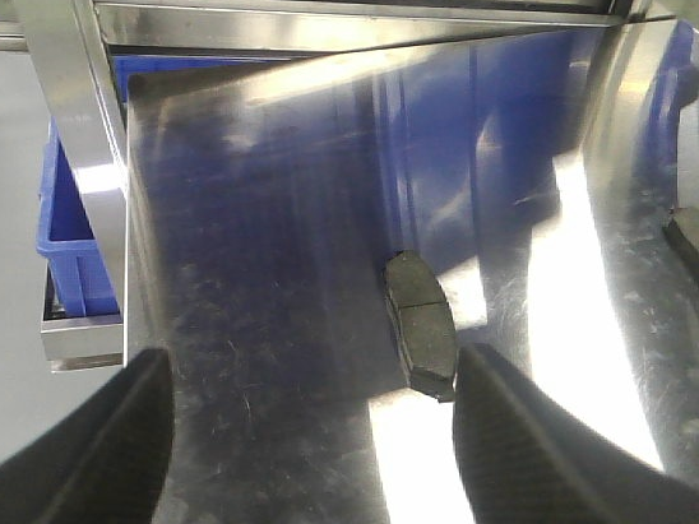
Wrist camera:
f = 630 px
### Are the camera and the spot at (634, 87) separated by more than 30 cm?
yes

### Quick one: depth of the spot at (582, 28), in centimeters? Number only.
71.6

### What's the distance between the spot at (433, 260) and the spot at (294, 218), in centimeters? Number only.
10.9

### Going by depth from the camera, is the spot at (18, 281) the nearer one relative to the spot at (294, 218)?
no

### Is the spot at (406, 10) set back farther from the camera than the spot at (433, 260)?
yes

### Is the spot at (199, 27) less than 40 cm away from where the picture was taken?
no

